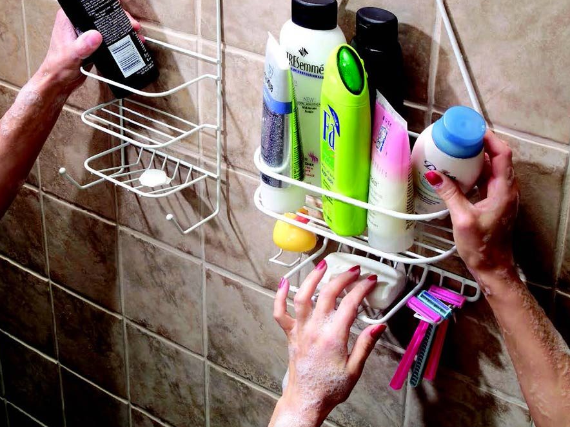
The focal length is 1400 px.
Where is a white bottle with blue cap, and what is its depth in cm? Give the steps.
Position in the image: (448, 154)
Endpoints: (416, 213), (473, 109)
Span in pixels = sqrt((473 - 416)**2 + (213 - 109)**2) = 119 px
Physical span ~ 11.5 cm
Depth = focal length * physical span / span in pixels = 1400 * 11.5 / 119 = 135.3 cm
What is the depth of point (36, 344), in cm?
214.3
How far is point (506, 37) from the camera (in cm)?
139.6
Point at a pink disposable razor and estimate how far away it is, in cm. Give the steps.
Position in the image: (414, 341)
Endpoints: (396, 390), (427, 305)
Span in pixels = sqrt((427 - 396)**2 + (390 - 305)**2) = 90 px
Physical span ~ 9.8 cm
Depth = focal length * physical span / span in pixels = 1400 * 9.8 / 90 = 152.4 cm
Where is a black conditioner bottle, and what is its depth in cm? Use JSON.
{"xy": [96, 12], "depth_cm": 161.0}
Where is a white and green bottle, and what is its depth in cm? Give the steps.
Position in the image: (344, 139)
Endpoints: (344, 45), (346, 235)
Span in pixels = sqrt((346 - 344)**2 + (235 - 45)**2) = 190 px
Physical span ~ 19.0 cm
Depth = focal length * physical span / span in pixels = 1400 * 19.0 / 190 = 140.0 cm
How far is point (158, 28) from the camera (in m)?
1.69
